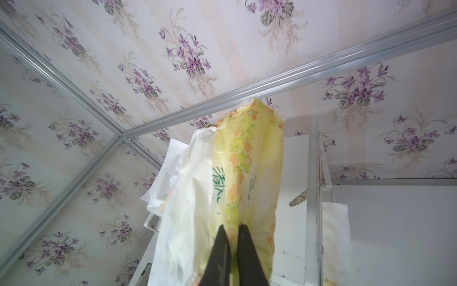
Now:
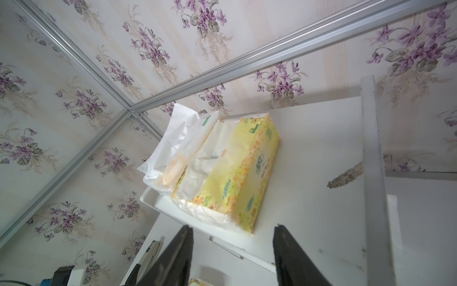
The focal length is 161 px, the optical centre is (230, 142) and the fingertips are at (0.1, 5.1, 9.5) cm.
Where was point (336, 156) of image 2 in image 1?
[295, 182]
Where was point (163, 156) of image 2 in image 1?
[163, 186]
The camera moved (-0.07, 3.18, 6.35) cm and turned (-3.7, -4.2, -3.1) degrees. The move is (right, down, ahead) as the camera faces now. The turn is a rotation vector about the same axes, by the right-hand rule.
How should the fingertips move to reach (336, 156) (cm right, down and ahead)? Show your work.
Same point in image 1: (295, 182)
Lens distortion: small
With the camera's turn undone = (295, 182) rotated by (3.7, 4.2, 3.1) degrees = (306, 176)
Shift in x = 306 - 336 = -30 px
Pixels from centre = 306 - 230 = 76 px
Depth = (focal length · move right - pixels from centre · move ahead) / shift = (161 · (-0.07) - 76 · 6.35) / (-30) = (-11.27 - 482.6) / (-30) = -493.87 / (-30) = 16.5 cm
Right of the camera = (x - centre x) · depth / focal length = (336 - 230) · 16.5 / 161 = 10.9 cm
Down from the camera = (y - centre y) · depth / focal length = (156 - 142) · 16.5 / 161 = 1.4 cm
Offset = (right, down, depth) - fingertips = (10.9, 1.4, 16.5) - (0.1, 5.1, 9.5) = (10.8, -3.7, 7.0) cm
Between the fingers? no
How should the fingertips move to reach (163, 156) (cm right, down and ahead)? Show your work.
Same point in image 1: (163, 186)
Lens distortion: small, but non-square pixels can throw off triangulation
Depth ≈ 25.6 cm
Right of the camera = (x - centre x) · depth / focal length = (163 - 230) · 25.6 / 161 = -10.7 cm
Down from the camera = (y - centre y) · depth / focal length = (156 - 142) · 25.6 / 161 = 2.2 cm
Offset = (right, down, depth) - fingertips = (-10.7, 2.2, 25.6) - (0.1, 5.1, 9.5) = (-10.8, -2.9, 16.1) cm
Between the fingers? no
